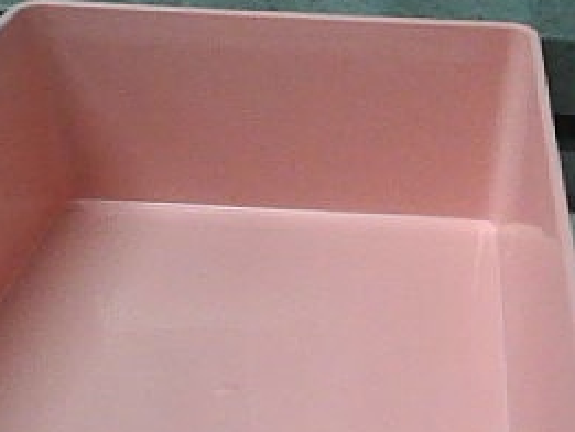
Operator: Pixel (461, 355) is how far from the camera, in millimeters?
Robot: Pixel (461, 355) appears at a camera distance of 429 millimeters.
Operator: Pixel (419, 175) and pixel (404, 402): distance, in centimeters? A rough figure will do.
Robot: The actual distance between pixel (419, 175) and pixel (404, 402) is close to 15 centimeters.
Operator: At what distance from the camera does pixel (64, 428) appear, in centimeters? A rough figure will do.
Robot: The depth of pixel (64, 428) is 40 centimeters.
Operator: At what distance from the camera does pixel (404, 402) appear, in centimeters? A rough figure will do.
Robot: In camera coordinates, pixel (404, 402) has a depth of 40 centimeters.
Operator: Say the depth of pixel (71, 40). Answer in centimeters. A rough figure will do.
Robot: The z-distance from the camera to pixel (71, 40) is 51 centimeters.
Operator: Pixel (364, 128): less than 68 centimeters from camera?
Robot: Yes.
